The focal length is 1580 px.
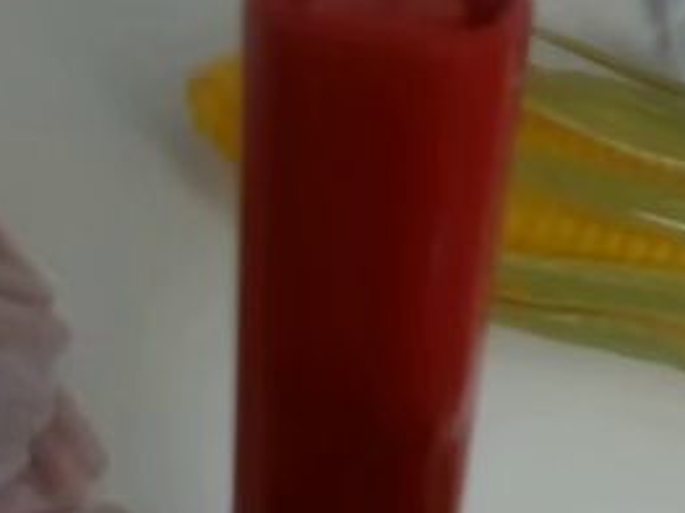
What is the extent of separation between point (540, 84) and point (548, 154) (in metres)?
0.012

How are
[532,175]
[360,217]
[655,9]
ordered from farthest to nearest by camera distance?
[655,9] → [532,175] → [360,217]

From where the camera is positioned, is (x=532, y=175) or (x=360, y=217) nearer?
(x=360, y=217)

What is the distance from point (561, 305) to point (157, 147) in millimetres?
79

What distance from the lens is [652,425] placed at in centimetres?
29.3

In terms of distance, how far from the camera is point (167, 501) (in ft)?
0.903

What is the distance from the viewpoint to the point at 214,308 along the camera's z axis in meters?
0.285

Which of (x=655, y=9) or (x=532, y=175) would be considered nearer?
(x=532, y=175)

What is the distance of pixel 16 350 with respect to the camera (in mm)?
228

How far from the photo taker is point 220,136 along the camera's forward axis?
0.274m

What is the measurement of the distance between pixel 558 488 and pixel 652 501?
1.8cm

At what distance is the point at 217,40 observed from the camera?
29.5 centimetres

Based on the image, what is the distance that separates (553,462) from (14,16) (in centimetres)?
12.7

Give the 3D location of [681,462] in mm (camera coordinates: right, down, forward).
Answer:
(62, 38, 293)

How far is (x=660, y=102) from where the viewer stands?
26.0cm

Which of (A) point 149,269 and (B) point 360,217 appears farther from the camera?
(A) point 149,269

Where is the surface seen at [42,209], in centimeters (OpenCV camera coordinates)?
(-5.3, -0.8, 28.2)

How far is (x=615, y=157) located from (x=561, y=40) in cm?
2.5

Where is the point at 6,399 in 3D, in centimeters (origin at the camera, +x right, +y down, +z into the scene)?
(-4.8, 2.0, 22.4)

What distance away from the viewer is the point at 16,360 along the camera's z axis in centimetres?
22.7

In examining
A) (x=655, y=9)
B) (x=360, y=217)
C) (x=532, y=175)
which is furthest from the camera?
(x=655, y=9)

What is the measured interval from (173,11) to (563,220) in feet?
0.290

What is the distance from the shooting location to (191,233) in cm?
28.7
